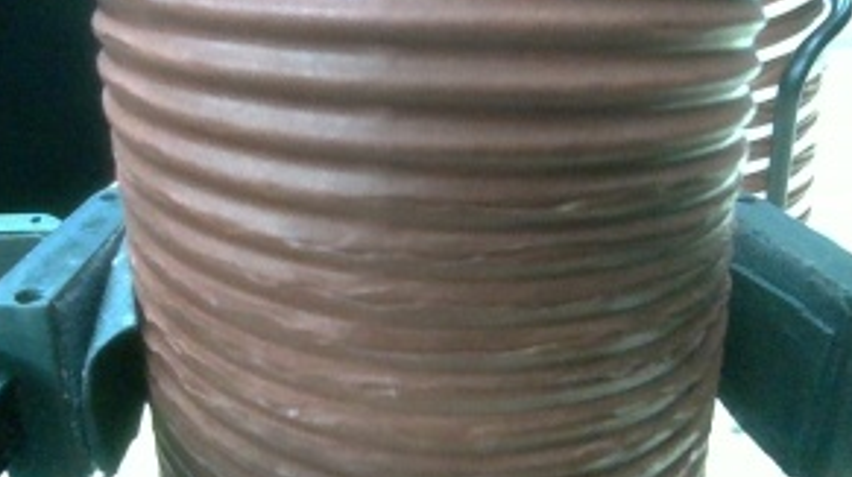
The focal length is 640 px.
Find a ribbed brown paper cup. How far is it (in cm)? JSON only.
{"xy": [426, 179], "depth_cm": 5.1}
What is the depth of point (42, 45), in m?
1.301
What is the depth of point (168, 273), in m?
0.063
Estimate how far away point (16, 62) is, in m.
1.264
